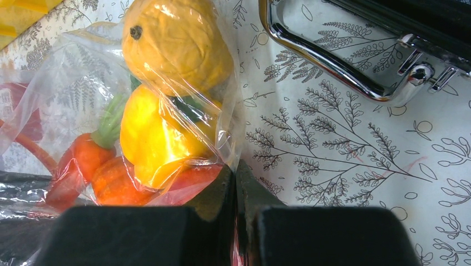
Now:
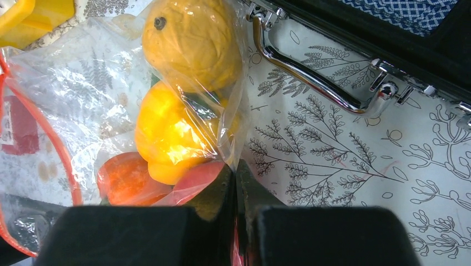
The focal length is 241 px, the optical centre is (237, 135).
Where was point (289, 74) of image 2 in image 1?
[299, 56]
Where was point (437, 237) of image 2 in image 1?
[469, 245]
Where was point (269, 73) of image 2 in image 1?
[277, 56]
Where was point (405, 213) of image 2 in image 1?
[431, 217]
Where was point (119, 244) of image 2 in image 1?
on the gripper
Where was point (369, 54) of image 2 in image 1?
[399, 29]
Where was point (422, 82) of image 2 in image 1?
[468, 63]
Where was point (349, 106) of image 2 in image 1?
[369, 93]
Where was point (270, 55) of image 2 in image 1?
[278, 34]
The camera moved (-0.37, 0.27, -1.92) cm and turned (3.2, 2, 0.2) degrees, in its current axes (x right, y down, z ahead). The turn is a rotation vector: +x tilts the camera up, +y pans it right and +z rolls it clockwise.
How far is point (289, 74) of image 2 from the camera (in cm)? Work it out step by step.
Same point in image 1: (299, 56)
Lens distortion: small
With the camera's turn undone = (299, 56) rotated by (-3.2, -2, -0.2) degrees = (289, 71)
Disparity in y = 71 − 74 = -3 px, too small to triangulate
Depth ≈ 18.7 cm
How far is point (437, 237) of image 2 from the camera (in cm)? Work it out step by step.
Same point in image 1: (469, 245)
Lens distortion: small
With the camera's turn undone = (469, 245) rotated by (-3.2, -2, -0.2) degrees = (460, 257)
Disparity in x = 460 − 437 = 23 px
Pixels from centre = 460 − 237 = 223 px
Depth = (focal length × move right − pixels from centre × move ahead) ÷ disparity = (241 × (-0.37) − 223 × (-1.92)) ÷ 23 = (-89.17 − (-428.16)) ÷ 23 = 338.99 ÷ 23 = 14.7 cm
